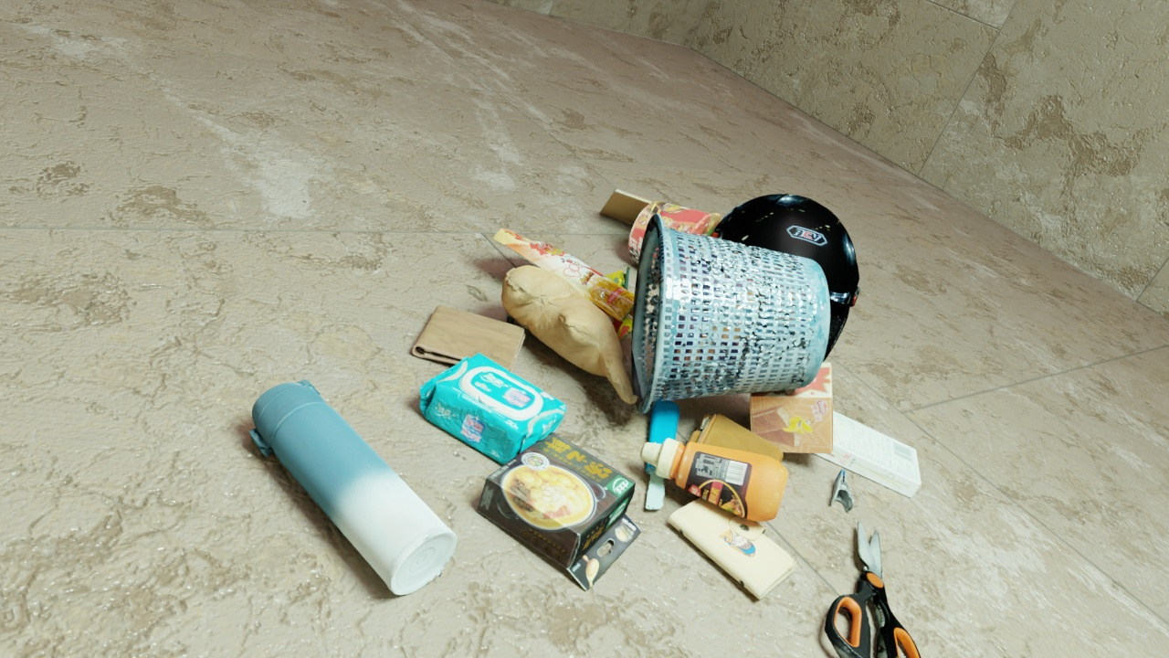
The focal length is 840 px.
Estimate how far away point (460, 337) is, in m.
0.966
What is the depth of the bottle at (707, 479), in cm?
85.8
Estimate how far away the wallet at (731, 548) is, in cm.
83.5
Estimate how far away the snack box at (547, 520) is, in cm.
78.0
